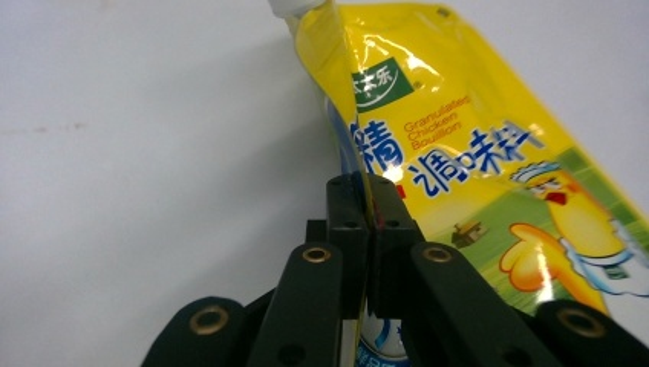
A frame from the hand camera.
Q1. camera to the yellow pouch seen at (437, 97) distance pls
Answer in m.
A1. 0.134 metres

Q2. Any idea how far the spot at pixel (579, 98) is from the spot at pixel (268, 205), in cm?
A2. 14.6 centimetres

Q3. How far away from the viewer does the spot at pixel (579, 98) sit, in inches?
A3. 5.9 inches

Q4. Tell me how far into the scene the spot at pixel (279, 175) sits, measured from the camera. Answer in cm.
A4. 12.5 centimetres

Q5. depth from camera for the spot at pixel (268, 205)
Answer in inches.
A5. 4.8 inches

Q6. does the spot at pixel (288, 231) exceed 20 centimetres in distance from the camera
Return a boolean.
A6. false

